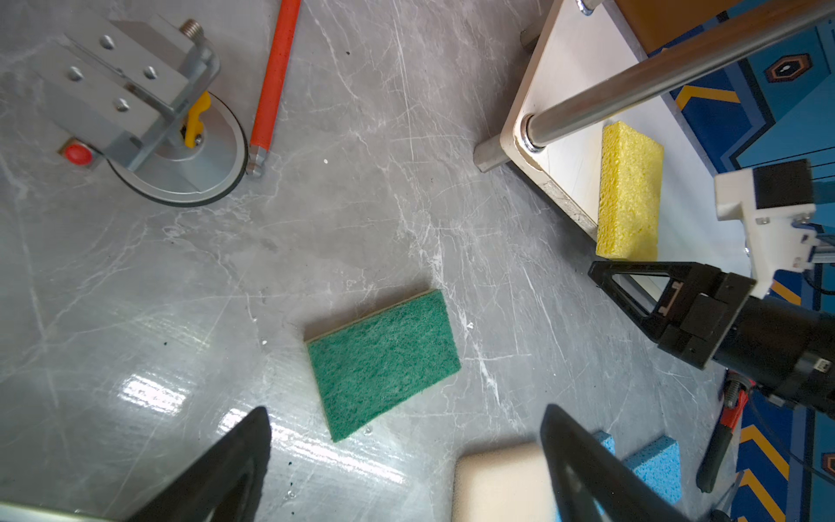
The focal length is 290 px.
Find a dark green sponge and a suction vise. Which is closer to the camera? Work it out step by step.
Dark green sponge: at (383, 362), depth ≈ 21.9 cm
Suction vise: at (135, 104), depth ≈ 11.1 cm
Compare the depths: 11.1 < 21.9
Closer to the camera: suction vise
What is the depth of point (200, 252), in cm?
18.8
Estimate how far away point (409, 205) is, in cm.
25.7
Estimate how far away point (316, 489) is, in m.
0.213
